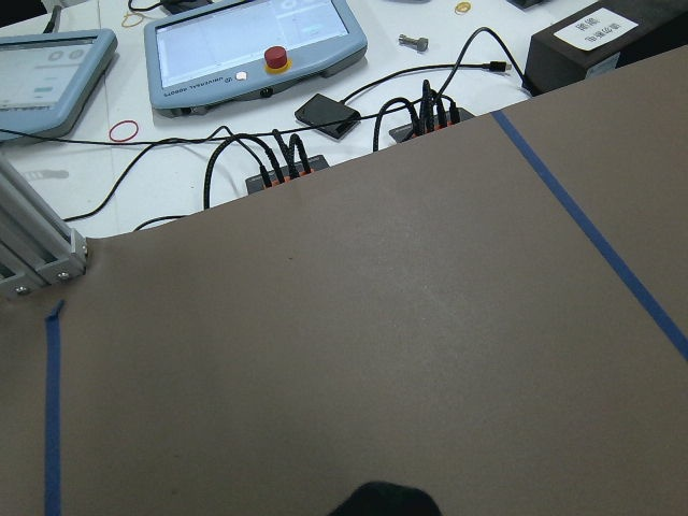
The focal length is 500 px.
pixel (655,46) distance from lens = 21.7 inches
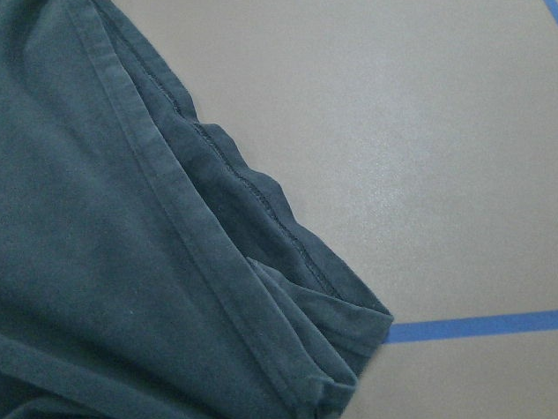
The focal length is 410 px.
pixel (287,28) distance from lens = 13.6 inches
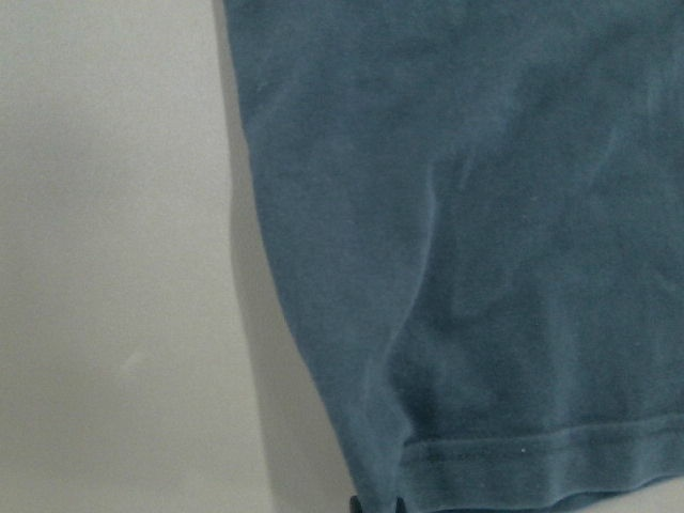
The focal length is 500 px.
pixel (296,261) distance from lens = 6.3 inches
